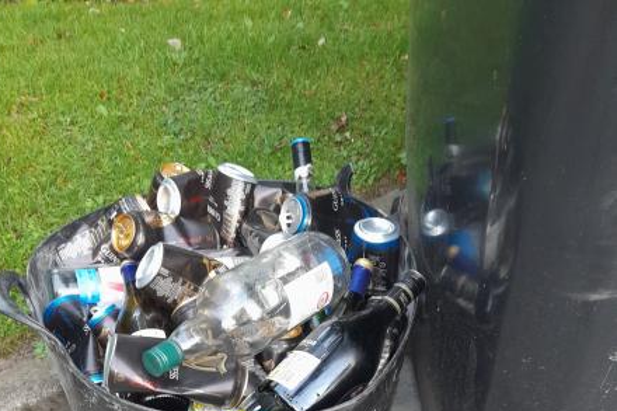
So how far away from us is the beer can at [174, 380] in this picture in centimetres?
115.5

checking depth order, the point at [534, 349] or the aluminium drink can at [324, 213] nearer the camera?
point at [534, 349]

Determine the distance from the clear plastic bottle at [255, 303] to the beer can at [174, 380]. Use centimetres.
13.9

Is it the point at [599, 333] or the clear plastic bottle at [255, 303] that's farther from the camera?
clear plastic bottle at [255, 303]

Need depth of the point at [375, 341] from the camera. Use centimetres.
124.8

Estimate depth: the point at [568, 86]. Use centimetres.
89.0

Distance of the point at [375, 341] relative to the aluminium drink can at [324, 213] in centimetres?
20.8

